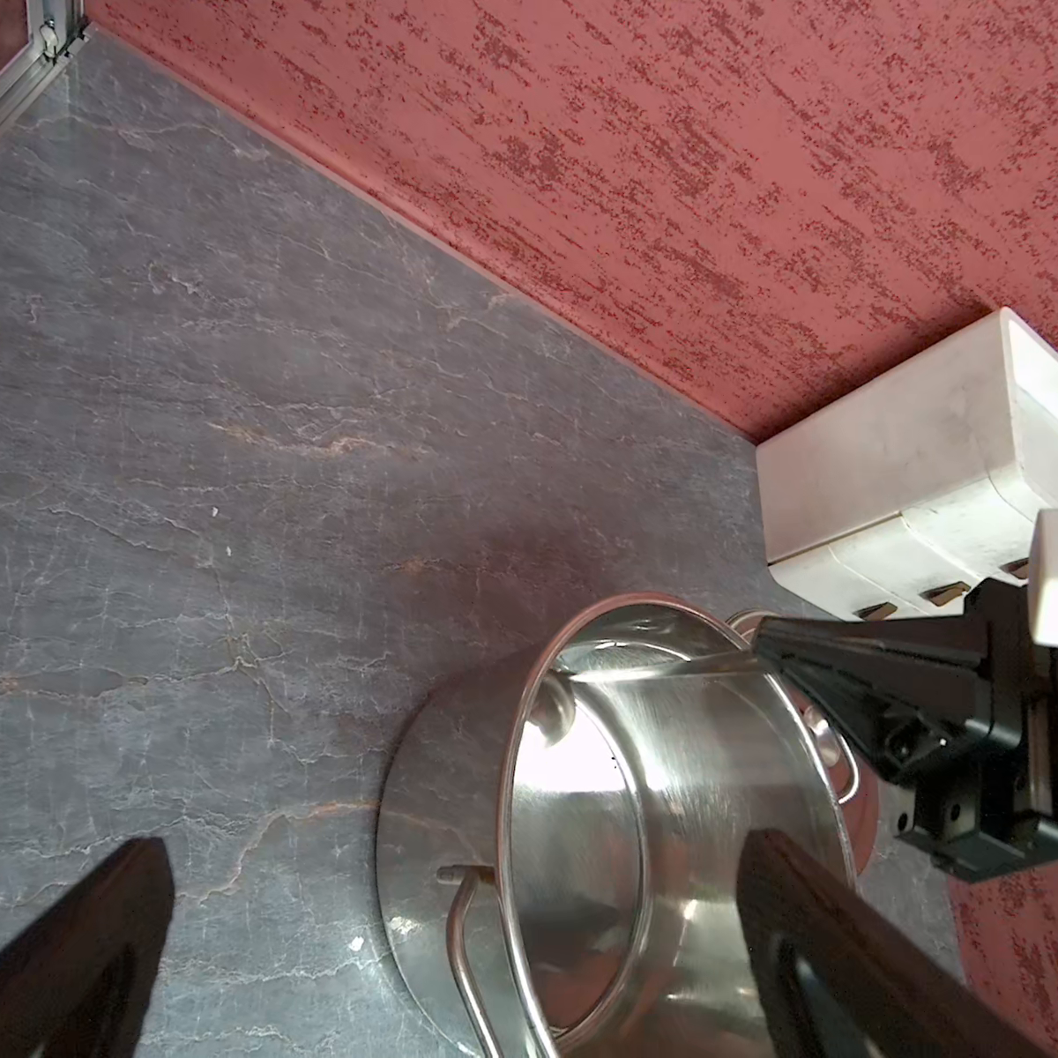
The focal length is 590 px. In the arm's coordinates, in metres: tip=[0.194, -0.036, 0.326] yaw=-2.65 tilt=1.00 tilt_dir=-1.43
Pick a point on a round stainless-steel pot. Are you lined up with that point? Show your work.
Round stainless-steel pot: at (587, 773)
Going straight down, the gripper lands at: (194, 837)
Error right in the picture ≈ 0.297 m
Error up in the picture ≈ 0.043 m
Picture right, in the arm's axes = (cos(yaw), sin(yaw)) = (cos(-2.65), sin(-2.65)) = (-0.882, -0.472)
Picture up, in the arm's axes = (-sin(yaw), cos(yaw)) = (0.472, -0.882)
Move = error right · picture right + error up · picture up = 0.297 · (-0.882, -0.472) + 0.043 · (0.472, -0.882) = (-0.242, -0.178) m
New position = tip + move = (0.194, -0.036) + (-0.242, -0.178) = (-0.048, -0.214) m
Length of the move = √((-0.242)² + (-0.178)²) = 0.300 m
Lined up (within 0.02 m)? 0.300 ≥ 0.02, so no
